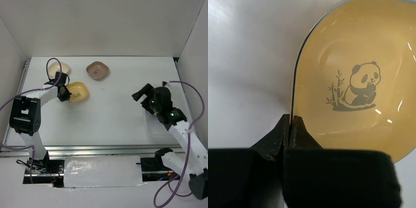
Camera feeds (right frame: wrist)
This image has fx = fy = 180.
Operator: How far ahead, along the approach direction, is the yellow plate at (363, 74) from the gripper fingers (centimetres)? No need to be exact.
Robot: 4 centimetres forward.
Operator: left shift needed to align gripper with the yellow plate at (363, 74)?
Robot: nope
